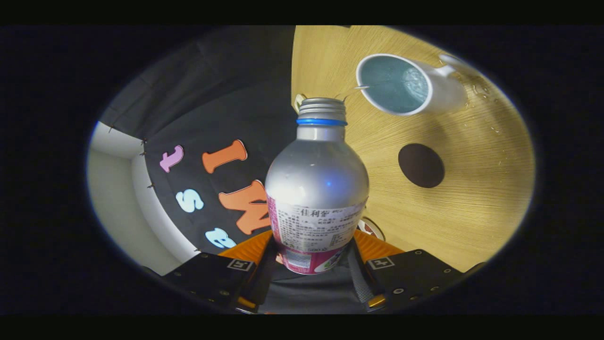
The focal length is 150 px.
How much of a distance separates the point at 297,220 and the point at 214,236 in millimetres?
872

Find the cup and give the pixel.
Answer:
[401, 85]

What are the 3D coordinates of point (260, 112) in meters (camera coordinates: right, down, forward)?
(-0.204, -0.328, 0.616)

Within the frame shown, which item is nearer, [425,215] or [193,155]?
[425,215]

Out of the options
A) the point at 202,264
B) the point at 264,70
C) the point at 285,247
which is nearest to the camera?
the point at 202,264

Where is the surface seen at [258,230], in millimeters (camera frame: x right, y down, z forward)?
(-247, 324, 733)

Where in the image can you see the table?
[481, 208]

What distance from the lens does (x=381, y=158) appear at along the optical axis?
0.796ft

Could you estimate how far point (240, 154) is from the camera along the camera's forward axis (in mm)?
640

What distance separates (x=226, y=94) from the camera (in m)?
0.56

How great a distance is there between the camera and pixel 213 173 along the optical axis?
2.076 feet

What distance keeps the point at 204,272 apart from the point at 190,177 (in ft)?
2.49

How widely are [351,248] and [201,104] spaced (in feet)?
2.74

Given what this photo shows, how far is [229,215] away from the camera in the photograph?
687 mm

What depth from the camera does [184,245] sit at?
0.67 metres

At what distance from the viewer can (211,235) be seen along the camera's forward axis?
691mm

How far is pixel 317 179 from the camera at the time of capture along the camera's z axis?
76 mm

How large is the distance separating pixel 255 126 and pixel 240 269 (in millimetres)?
668

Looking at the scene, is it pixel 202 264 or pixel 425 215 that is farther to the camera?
pixel 425 215
